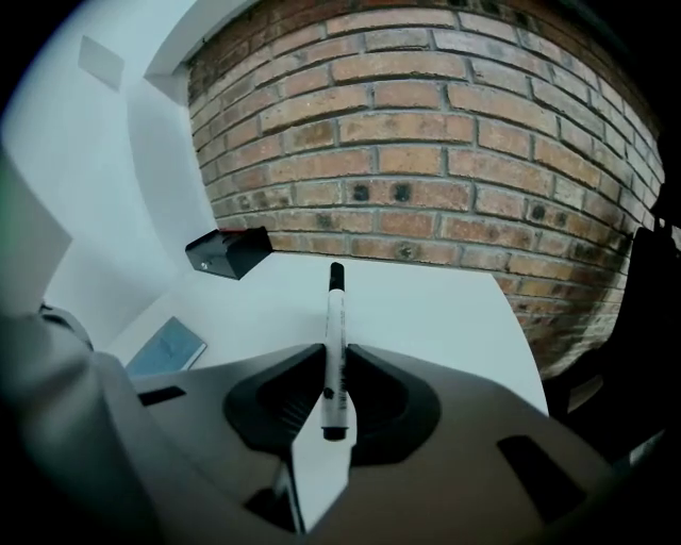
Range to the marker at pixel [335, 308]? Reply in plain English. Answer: Somewhere near 5.0 inches.
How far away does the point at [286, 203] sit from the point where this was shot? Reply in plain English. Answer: It's 14.0 inches away.
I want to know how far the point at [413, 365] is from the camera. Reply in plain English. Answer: About 2.9 inches from the camera.
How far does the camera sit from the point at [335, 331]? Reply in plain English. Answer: It's 4.6 inches away.
